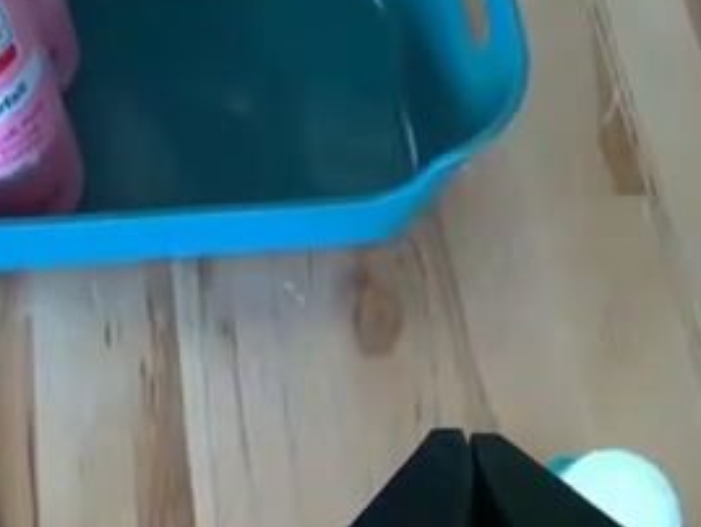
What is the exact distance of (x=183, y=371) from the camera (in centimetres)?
26.9

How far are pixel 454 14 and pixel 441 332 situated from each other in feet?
0.345

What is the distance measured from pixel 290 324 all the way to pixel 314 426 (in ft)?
0.115

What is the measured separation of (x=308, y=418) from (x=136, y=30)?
0.509 ft

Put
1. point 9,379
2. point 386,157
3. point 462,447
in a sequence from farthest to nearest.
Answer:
point 386,157
point 9,379
point 462,447

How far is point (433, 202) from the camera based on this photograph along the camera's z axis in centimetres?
30.6

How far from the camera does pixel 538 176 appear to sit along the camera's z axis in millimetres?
316

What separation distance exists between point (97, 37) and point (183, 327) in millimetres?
113

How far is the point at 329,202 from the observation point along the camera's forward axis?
0.791 feet

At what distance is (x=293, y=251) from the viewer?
11.46 inches

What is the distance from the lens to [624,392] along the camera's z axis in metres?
0.283

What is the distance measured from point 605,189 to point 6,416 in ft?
0.729

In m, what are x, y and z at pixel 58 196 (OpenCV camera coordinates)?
(-0.090, -0.020, 0.267)

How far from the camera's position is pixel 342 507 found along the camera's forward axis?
0.840 ft

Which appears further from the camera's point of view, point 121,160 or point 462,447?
point 121,160

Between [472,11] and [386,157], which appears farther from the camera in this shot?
[386,157]

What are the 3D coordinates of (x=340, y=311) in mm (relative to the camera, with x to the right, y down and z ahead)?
(-3, 17, 284)

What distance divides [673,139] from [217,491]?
8.62 inches

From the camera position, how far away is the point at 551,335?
0.949 ft

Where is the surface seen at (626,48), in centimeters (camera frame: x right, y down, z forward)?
(11.4, -8.8, 34.8)

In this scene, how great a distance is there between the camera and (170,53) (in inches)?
12.36

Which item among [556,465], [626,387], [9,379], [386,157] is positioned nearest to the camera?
[556,465]

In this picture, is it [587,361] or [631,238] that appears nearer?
[587,361]
